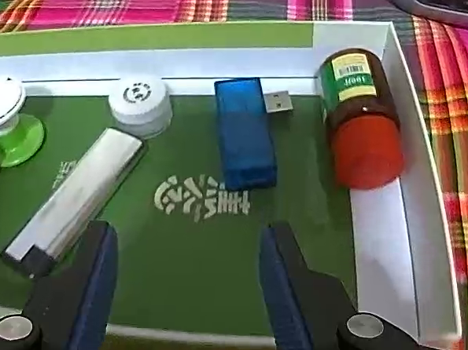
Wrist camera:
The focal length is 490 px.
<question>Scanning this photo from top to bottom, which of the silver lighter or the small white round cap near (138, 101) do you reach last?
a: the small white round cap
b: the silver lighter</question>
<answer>b</answer>
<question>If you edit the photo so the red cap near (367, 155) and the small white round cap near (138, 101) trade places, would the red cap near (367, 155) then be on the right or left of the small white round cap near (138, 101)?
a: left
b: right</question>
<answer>a</answer>
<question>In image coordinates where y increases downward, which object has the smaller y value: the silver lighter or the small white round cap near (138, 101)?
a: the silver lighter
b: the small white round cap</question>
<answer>b</answer>
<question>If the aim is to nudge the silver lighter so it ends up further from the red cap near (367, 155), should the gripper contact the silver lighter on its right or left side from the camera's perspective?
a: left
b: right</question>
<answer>b</answer>
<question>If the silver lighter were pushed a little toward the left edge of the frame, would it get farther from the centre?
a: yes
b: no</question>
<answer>a</answer>
